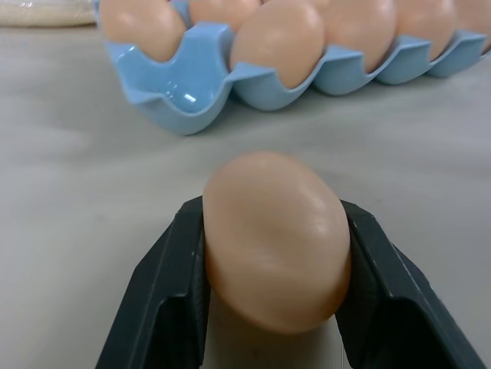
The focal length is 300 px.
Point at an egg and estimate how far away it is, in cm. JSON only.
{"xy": [278, 257], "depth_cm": 6.6}
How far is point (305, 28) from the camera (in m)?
0.12
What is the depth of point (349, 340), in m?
0.07
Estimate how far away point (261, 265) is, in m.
0.07
